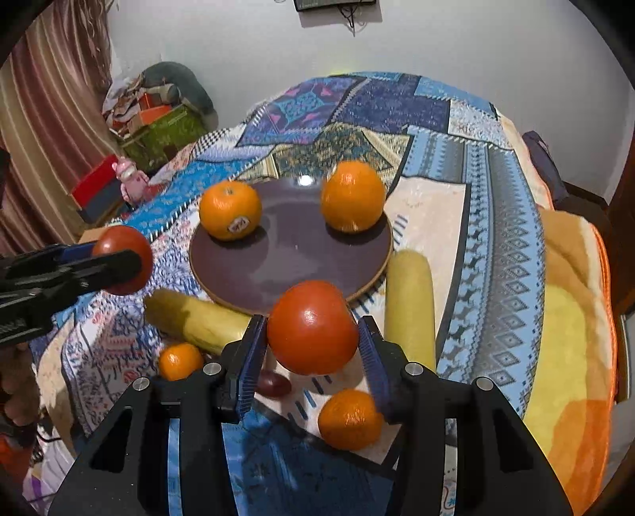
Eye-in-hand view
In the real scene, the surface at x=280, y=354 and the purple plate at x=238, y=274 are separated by 11.9 cm, point to point.
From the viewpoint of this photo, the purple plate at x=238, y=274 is 21.2 cm away.
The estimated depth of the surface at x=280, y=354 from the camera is 10.9 cm.
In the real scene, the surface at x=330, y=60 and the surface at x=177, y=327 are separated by 139.8 cm, point to point.
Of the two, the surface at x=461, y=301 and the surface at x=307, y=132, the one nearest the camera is the surface at x=461, y=301.
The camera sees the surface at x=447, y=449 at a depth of 10.2 cm.
